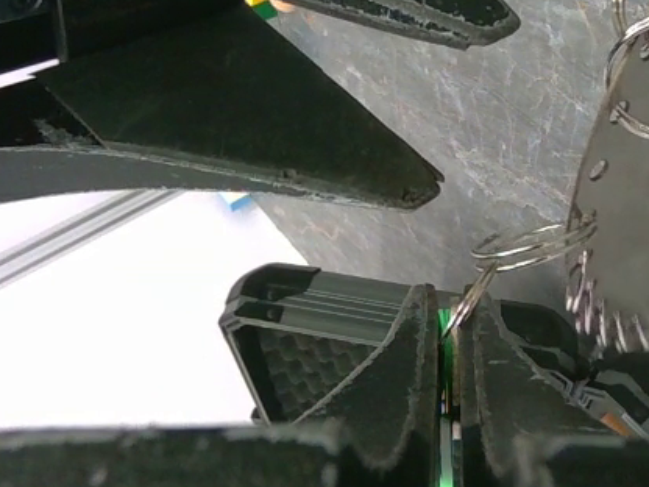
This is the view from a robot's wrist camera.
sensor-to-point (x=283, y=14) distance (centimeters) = 56
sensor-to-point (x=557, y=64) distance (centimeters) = 32
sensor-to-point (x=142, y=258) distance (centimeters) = 97
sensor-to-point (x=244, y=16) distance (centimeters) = 19
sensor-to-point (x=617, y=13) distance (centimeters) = 25
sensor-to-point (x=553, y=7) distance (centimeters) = 30
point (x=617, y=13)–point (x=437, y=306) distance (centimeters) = 19
